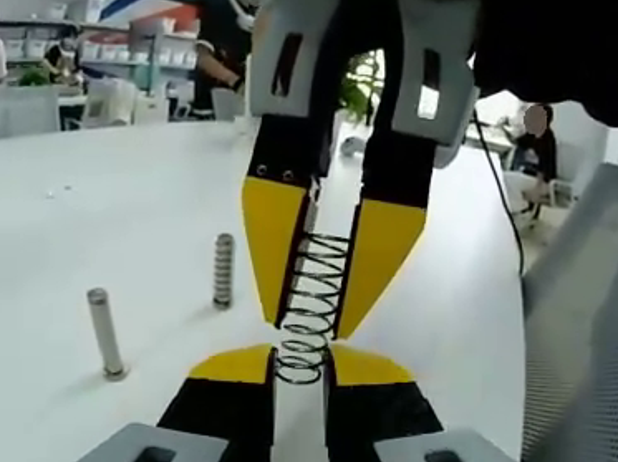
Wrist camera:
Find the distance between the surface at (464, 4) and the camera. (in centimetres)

Around 10.2 centimetres.

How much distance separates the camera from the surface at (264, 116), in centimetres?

Depth: 11.3 centimetres.

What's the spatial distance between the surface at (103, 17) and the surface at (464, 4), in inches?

Around 192.6 inches, point to point.

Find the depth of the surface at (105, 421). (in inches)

Maybe 5.6 inches.

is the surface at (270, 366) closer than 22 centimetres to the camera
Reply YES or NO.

YES

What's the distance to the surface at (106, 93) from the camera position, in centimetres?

Its depth is about 241.4 centimetres.

